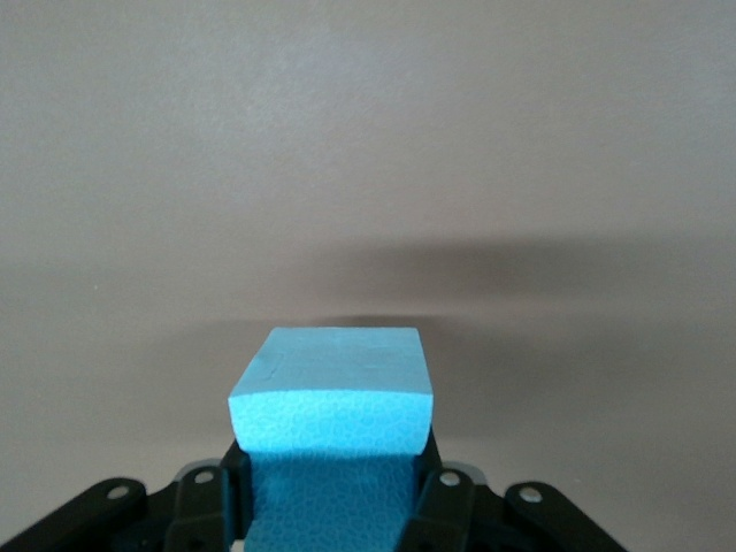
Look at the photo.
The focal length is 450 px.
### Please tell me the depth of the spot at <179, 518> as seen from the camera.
around 9.7 cm

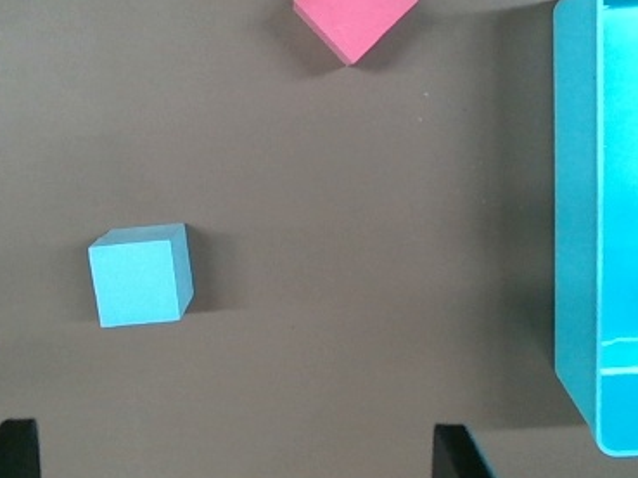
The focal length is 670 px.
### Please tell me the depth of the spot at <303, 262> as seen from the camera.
around 53.5 cm

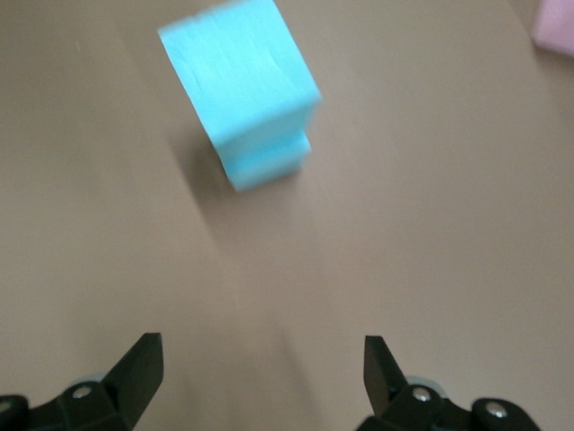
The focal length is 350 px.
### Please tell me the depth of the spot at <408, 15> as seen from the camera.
around 30.5 cm

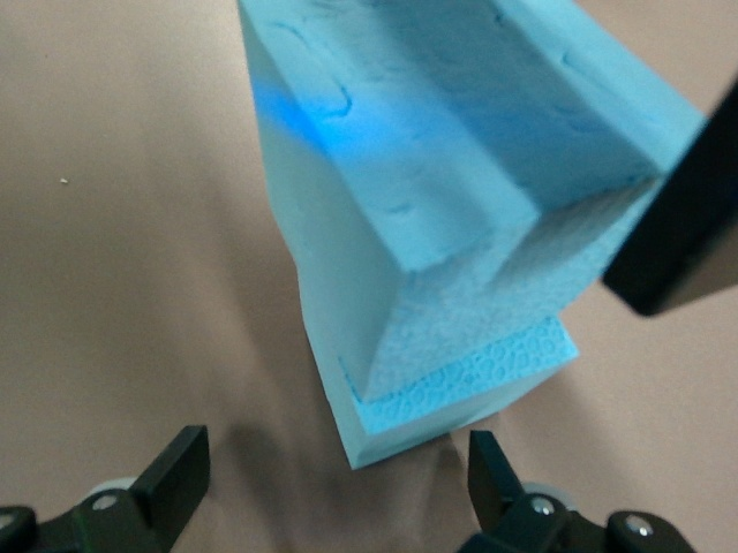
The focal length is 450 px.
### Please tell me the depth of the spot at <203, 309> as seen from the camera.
around 17.4 cm

